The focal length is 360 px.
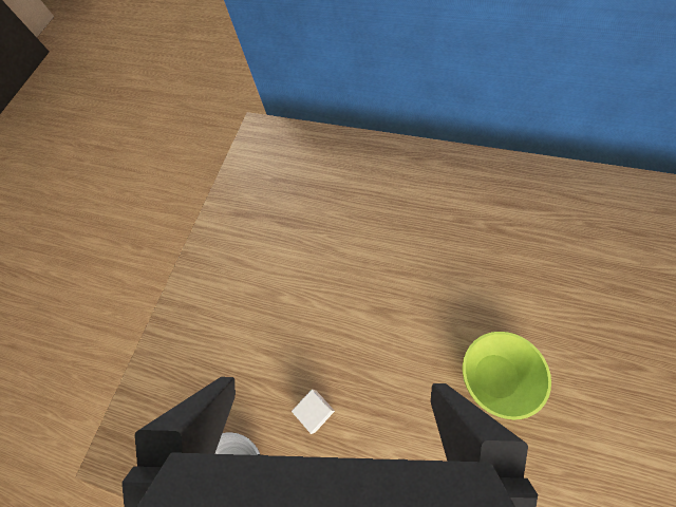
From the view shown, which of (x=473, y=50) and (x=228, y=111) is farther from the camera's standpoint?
(x=228, y=111)

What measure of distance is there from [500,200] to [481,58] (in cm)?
20.3

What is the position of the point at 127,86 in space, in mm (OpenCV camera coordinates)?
(-1019, -810, 1745)

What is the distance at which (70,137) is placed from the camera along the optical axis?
1645 millimetres

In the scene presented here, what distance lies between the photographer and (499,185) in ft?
1.773

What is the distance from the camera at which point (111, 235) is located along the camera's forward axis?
55.67 inches

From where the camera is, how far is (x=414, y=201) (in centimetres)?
54.4

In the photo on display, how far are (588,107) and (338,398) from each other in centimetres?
55.4

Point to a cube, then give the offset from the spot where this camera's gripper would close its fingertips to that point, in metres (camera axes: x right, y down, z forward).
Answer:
(313, 411), offset (-0.026, 0.127, 0.272)

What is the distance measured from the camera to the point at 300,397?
0.450 m

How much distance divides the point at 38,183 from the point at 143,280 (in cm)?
74.2

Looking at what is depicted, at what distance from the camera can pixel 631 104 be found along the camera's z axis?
0.517 metres

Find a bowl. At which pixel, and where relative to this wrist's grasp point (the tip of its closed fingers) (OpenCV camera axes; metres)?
[506, 375], offset (0.204, 0.094, 0.294)

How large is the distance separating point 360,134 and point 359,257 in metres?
0.222

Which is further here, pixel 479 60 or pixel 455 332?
pixel 479 60

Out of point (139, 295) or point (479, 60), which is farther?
point (139, 295)

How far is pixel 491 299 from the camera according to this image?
0.475 meters

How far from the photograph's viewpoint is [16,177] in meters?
1.581

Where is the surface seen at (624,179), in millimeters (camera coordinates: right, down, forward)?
(417, -108, 524)
